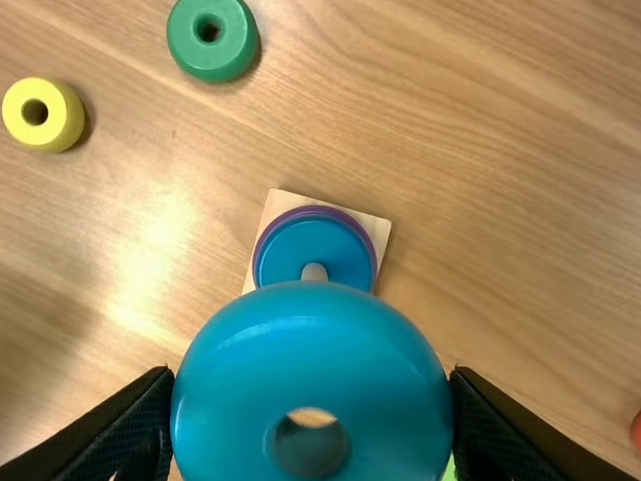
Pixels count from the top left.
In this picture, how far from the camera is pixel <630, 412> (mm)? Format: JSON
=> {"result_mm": 301}
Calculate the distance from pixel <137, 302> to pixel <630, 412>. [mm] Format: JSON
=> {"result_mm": 370}
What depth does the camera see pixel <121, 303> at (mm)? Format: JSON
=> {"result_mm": 287}
